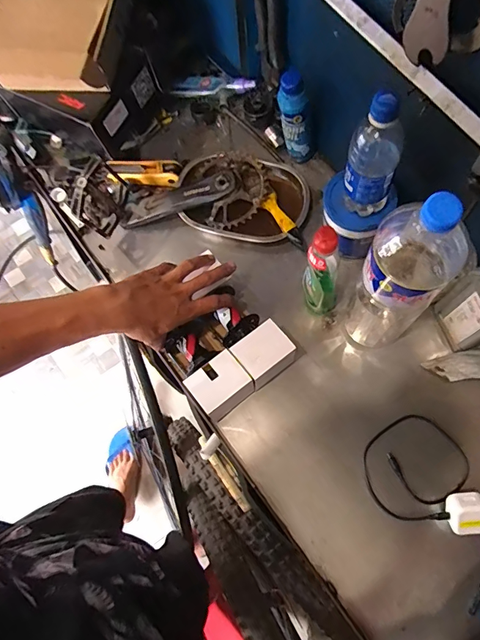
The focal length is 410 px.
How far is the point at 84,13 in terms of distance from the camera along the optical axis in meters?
0.664

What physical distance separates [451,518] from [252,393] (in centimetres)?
30.8

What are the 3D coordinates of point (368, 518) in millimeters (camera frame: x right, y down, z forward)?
(171, 265, 518)

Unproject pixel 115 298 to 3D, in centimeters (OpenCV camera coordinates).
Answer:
(-14.0, -2.2, 48.2)

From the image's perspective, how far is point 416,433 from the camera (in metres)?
0.553

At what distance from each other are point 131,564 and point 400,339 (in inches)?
19.71

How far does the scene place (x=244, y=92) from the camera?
2.547 feet

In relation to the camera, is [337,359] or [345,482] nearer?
[345,482]

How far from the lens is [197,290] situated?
57.1cm

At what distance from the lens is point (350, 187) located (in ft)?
1.814

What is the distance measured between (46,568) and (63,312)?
258mm

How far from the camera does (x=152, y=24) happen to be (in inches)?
34.71

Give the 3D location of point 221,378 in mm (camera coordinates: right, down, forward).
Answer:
(-24, 78, 536)

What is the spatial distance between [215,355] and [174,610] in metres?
0.403

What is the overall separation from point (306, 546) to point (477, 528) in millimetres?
215

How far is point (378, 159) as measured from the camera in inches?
19.67

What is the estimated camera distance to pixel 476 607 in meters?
0.465

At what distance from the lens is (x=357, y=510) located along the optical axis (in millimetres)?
524

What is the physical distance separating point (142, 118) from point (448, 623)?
0.887 metres

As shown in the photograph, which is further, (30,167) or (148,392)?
(148,392)

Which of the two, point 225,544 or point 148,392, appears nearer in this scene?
point 225,544

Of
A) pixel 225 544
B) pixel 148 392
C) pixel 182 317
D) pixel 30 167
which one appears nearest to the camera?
pixel 182 317

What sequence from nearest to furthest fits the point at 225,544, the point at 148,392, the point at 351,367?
the point at 351,367 → the point at 225,544 → the point at 148,392
